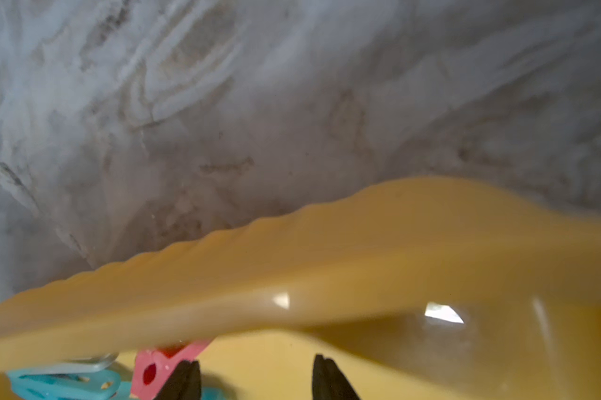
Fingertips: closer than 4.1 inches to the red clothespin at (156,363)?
yep
